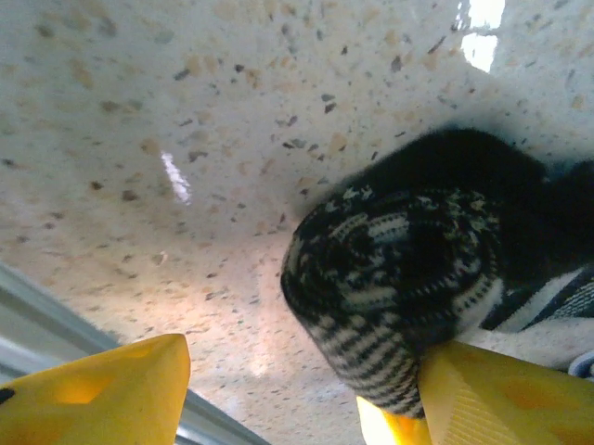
Current distance from fingertips to the black sock located at [390, 288]? I need it in millimetres. Tell me briefly. Answer: Roughly 32 millimeters.
